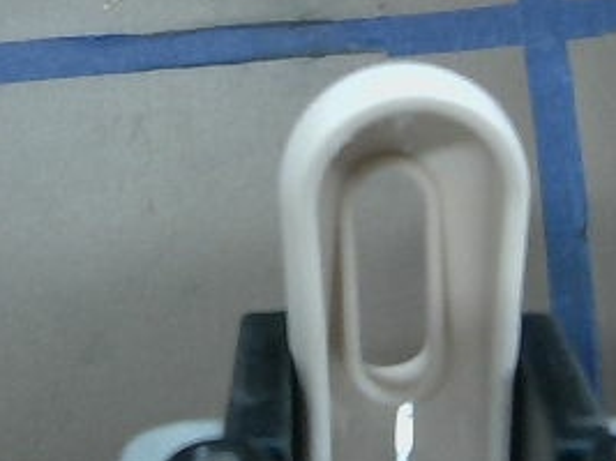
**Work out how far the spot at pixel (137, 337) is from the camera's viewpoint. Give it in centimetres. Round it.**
I'd say 26 centimetres.

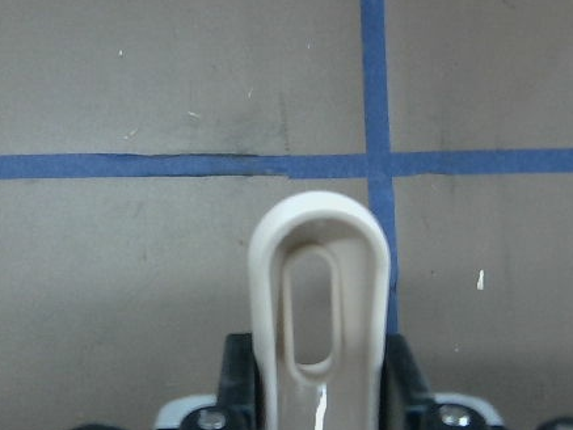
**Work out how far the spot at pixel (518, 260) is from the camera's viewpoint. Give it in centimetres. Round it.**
I'd say 25 centimetres.

